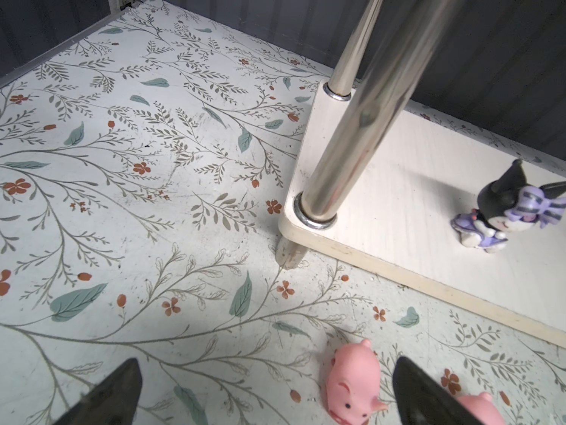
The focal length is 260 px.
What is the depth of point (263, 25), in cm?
46.2
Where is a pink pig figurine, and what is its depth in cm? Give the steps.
Location: (353, 382)
Edge pixels: (326, 390), (380, 380)
Span in the image = sqrt((380 - 326)^2 + (390 - 380)^2) = 55 px
Real span: about 3.5 cm
Distance from the camera = focal length * real span / span in the image = 260 * 3.5 / 55 = 16.5 cm
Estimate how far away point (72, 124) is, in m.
0.245
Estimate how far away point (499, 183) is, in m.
0.161
